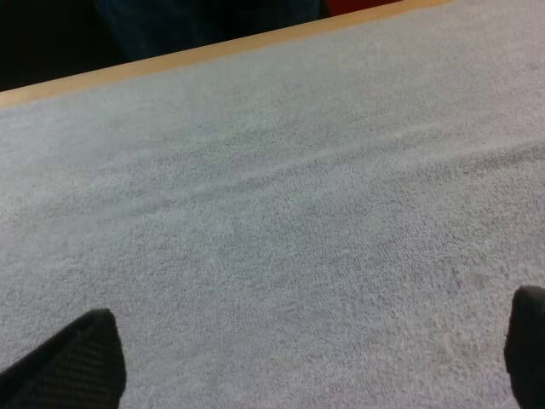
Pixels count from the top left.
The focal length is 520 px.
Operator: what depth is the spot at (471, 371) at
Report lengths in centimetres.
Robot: Roughly 26.5 centimetres from the viewpoint.
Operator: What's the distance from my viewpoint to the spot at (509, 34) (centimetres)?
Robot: It's roughly 45.5 centimetres from the lens.
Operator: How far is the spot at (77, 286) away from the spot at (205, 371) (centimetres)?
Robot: Roughly 12.5 centimetres.
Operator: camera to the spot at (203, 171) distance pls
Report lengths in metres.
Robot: Depth: 0.414 metres.
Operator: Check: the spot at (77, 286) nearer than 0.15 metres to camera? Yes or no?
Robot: no
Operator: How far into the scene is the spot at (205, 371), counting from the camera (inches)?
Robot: Looks like 11.4 inches.
